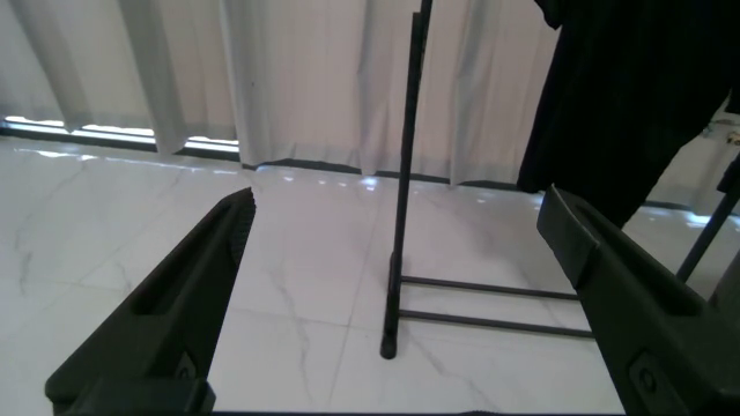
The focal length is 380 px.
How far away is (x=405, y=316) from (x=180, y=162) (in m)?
1.351

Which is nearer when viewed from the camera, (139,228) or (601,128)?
(601,128)

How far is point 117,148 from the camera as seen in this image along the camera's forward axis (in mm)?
1850

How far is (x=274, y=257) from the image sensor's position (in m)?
1.244

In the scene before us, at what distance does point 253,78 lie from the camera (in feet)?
5.244

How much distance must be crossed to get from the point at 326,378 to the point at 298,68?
4.098 feet

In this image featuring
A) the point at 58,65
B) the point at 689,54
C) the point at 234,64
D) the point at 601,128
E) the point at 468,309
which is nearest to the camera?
the point at 689,54

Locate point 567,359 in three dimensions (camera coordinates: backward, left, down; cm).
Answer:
(-95.0, -50.0, 38.1)

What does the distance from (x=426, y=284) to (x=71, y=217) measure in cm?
130.4

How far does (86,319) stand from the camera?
97.3cm

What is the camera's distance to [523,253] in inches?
52.46

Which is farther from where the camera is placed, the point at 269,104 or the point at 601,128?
the point at 269,104

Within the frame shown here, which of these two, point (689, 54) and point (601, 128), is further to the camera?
point (601, 128)

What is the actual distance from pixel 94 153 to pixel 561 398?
2.135 meters

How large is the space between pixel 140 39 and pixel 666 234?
7.425 feet

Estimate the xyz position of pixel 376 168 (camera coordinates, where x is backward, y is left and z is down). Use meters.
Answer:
(-1.749, -0.031, -0.194)

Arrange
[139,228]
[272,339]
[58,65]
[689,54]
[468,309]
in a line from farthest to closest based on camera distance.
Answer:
[58,65] → [139,228] → [468,309] → [272,339] → [689,54]

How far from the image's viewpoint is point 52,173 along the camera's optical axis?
1.622 metres

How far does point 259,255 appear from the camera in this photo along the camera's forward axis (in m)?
1.245

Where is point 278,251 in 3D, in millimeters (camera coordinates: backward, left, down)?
(-1275, 310, 140)

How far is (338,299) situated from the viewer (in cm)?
109.2

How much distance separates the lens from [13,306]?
99.4cm

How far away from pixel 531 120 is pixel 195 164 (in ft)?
5.043
